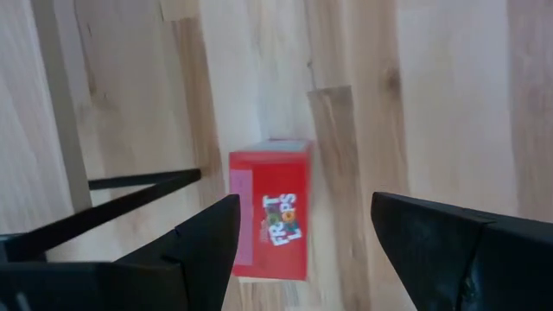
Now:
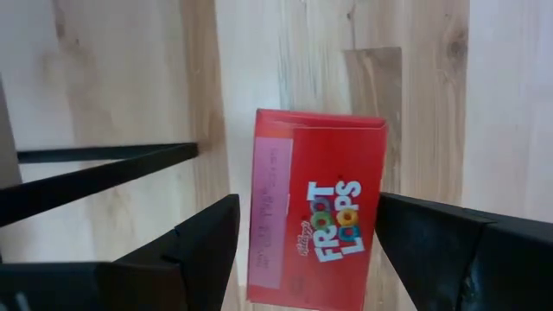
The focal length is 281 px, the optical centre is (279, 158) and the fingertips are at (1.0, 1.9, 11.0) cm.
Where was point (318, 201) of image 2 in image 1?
[270, 207]
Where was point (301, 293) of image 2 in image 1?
[265, 267]
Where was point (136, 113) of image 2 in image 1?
[151, 148]
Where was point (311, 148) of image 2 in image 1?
[263, 175]
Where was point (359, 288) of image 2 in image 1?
[301, 261]
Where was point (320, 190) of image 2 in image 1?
[270, 200]
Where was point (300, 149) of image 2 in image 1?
[256, 176]
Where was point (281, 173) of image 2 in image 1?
[246, 192]
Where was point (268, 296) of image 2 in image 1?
[245, 271]
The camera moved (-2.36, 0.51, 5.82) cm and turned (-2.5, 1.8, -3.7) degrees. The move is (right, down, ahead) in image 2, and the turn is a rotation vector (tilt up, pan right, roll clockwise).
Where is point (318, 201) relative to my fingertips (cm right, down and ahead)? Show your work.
In image 1: (270, 207)
Lens distortion: small
Corrected for the turn = (270, 207) rotated by (2.5, -1.8, 3.7) degrees = (259, 194)
Shift in x = 259 - 318 = -59 px
Pixels from centre = 259 - 279 = -20 px
Depth = (focal length * move right - pixels from centre * move ahead) / shift = (281 * (-2.36) - (-20) * 5.82) / (-59) = (-663.16 - (-116.4)) / (-59) = -546.76 / (-59) = 9.3 cm
Right of the camera = (x - centre x) * depth / focal length = (318 - 279) * 9.3 / 281 = 1.3 cm
Down from the camera = (y - centre y) * depth / focal length = (201 - 158) * 9.3 / 281 = 1.4 cm
From the fingertips = (right, down, depth) - fingertips = (1.3, 1.4, 9.3) - (1.0, 1.9, 11.0) = (0.3, -0.5, -1.7) cm
Is that point where the fingertips would close? maybe
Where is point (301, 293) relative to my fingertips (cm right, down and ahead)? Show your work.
In image 1: (265, 267)
Lens distortion: small
Corrected for the turn = (265, 267) rotated by (2.5, -1.8, 3.7) degrees = (250, 252)
Shift in x = 250 - 301 = -51 px
Pixels from centre = 250 - 279 = -29 px
Depth = (focal length * move right - pixels from centre * move ahead) / shift = (281 * (-2.36) - (-29) * 5.82) / (-51) = (-663.16 - (-168.78)) / (-51) = -494.38 / (-51) = 9.7 cm
Right of the camera = (x - centre x) * depth / focal length = (301 - 279) * 9.7 / 281 = 0.8 cm
Down from the camera = (y - centre y) * depth / focal length = (293 - 158) * 9.7 / 281 = 4.7 cm
From the fingertips = (right, down, depth) - fingertips = (0.8, 4.7, 9.7) - (1.0, 1.9, 11.0) = (-0.2, 2.8, -1.3) cm
Is that point where the fingertips would close? no
